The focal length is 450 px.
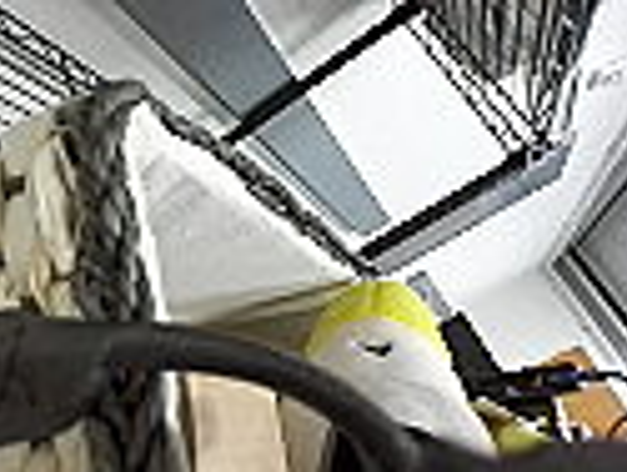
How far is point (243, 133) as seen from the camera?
2.719ft

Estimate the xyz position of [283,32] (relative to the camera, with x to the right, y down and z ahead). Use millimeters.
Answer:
(-51, -341, 761)

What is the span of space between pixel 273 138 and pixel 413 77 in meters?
0.344

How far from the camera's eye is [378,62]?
0.904 metres

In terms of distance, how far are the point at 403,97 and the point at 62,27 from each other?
27.64 inches

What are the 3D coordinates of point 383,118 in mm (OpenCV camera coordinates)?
(162, -275, 1069)

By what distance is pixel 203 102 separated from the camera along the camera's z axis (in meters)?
0.784

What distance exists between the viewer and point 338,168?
1125 mm

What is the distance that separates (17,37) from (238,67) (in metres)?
0.306

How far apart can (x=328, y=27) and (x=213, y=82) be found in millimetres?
232

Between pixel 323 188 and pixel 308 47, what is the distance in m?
0.421

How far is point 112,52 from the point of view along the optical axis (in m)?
0.667

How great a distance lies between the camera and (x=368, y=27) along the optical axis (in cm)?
83.8

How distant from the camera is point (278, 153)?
95.1 cm

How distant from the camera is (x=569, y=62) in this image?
422 mm

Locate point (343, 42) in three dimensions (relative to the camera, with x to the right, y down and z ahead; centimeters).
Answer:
(5.4, -35.6, 84.2)

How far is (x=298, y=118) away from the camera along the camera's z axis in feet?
2.916

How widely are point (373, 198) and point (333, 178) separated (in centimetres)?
26.0
